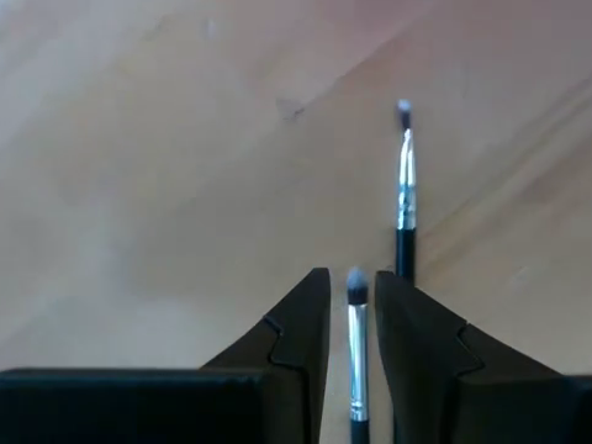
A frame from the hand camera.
[request] Which one is deeper in the image, point (474, 364) or the thin paintbrush seen at (354, 352)?
[reply] the thin paintbrush seen at (354, 352)
[request] If I drew a straight line from point (315, 120) to the thin paintbrush seen at (354, 352), how long would it be? Roughly is fine.
[reply] about 0.08 m
[request] How far do you reckon point (163, 354) is from point (217, 82)? Roughly is fine.
[reply] about 0.09 m
[request] What is the depth value of point (428, 269)? Roughly is fine.
[reply] about 0.13 m
[request] What's the distance between point (474, 364) and point (326, 204)? Roughly is fine.
[reply] about 0.08 m
[request] Tell me the distance between point (428, 269) and point (532, 345). Roughly is fine.
[reply] about 0.05 m
